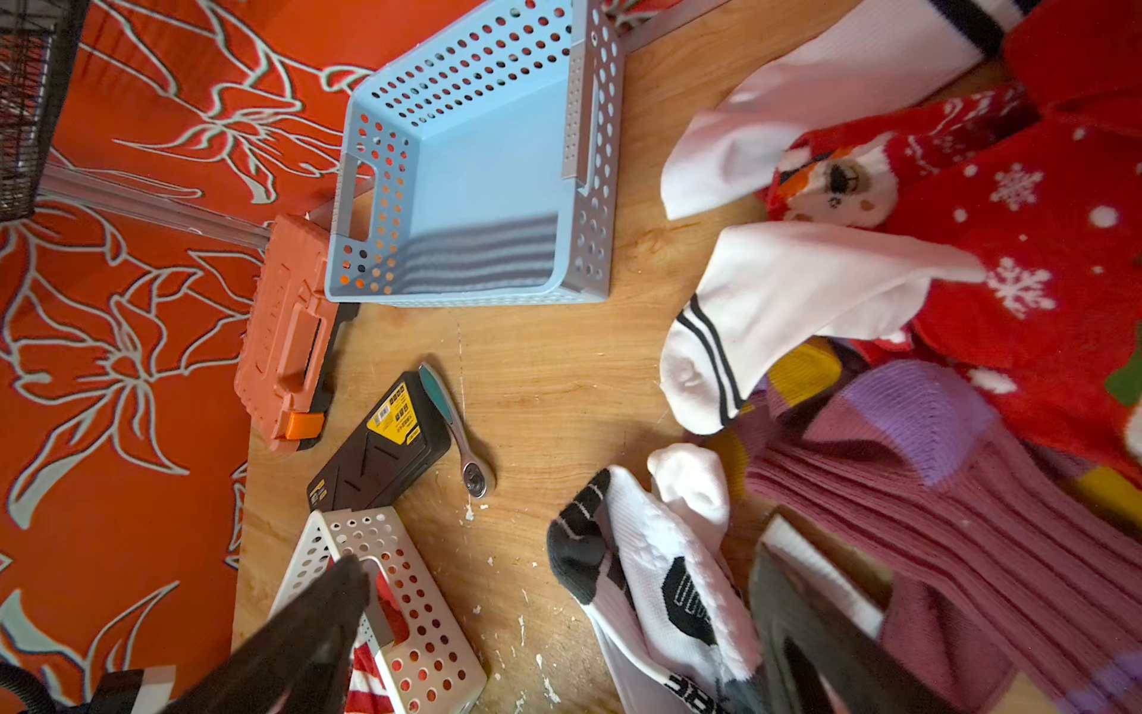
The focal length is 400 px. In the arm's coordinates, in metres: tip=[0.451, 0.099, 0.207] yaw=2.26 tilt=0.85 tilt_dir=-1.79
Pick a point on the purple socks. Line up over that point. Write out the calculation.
Purple socks: pixel (926, 494)
Where the gripper would land: (721, 491)
Error right in the image ~ 0.082 m
Error up in the image ~ 0.008 m
Image right, in the arm's axes = (cos(yaw), sin(yaw)) = (cos(2.26), sin(2.26)) = (-0.636, 0.772)
Image up, in the arm's axes = (-sin(yaw), cos(yaw)) = (-0.772, -0.636)
Move = error right * image right + error up * image up = 0.082 * (-0.636, 0.772) + 0.008 * (-0.772, -0.636) = (-0.058, 0.058) m
Goal = tip + move = (0.451, 0.099) + (-0.058, 0.058) = (0.393, 0.157) m
Distance to move = sqrt((-0.058)**2 + 0.058**2) = 0.082 m
Already lined up (within 0.02 m)? 0.082 >= 0.02, so no
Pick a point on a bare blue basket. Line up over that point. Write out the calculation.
Bare blue basket: pixel (470, 185)
Where the gripper would land: (721, 491)
Error right in the image ~ -0.241 m
Error up in the image ~ 0.262 m
Image right, in the arm's axes = (cos(yaw), sin(yaw)) = (cos(2.26), sin(2.26)) = (-0.636, 0.772)
Image up, in the arm's axes = (-sin(yaw), cos(yaw)) = (-0.772, -0.636)
Move = error right * image right + error up * image up = -0.241 * (-0.636, 0.772) + 0.262 * (-0.772, -0.636) = (-0.049, -0.353) m
Goal = tip + move = (0.451, 0.099) + (-0.049, -0.353) = (0.402, -0.254) m
Distance to move = sqrt((-0.049)**2 + (-0.353)**2) = 0.356 m
Already lined up (within 0.02 m)? 0.356 >= 0.02, so no
